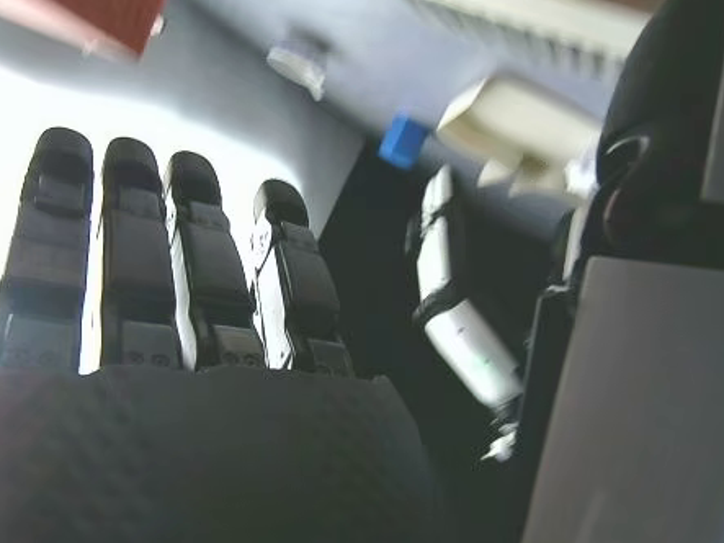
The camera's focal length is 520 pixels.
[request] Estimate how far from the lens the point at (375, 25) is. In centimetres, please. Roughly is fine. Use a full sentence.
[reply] Relative to the camera, the point at (375, 25) sits at a depth of 32 cm.
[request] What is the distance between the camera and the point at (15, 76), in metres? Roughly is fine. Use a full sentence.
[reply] The point at (15, 76) sits 0.34 m from the camera.
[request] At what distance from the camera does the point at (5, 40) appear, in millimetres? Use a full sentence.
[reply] Seen from the camera, the point at (5, 40) lies at a depth of 335 mm.
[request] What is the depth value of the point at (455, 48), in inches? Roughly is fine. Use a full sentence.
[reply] From where the picture was taken, the point at (455, 48) is about 12 in away.
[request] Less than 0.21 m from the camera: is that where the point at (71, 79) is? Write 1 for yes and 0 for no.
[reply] 0
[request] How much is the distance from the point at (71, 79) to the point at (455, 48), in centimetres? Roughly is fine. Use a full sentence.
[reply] Measured point to point, the point at (71, 79) and the point at (455, 48) are 27 cm apart.
